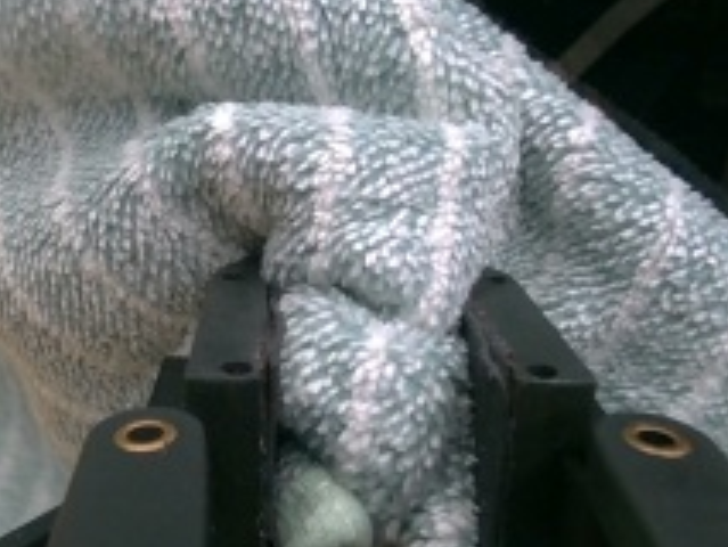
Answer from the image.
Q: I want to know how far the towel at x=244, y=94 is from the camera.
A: about 9.8 cm
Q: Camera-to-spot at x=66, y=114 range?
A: about 10.2 cm
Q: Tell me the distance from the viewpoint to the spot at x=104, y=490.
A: about 5.9 cm
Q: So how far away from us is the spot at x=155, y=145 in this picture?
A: about 9.5 cm
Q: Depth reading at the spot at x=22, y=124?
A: about 10.4 cm
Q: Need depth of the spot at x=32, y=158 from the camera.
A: about 10.6 cm
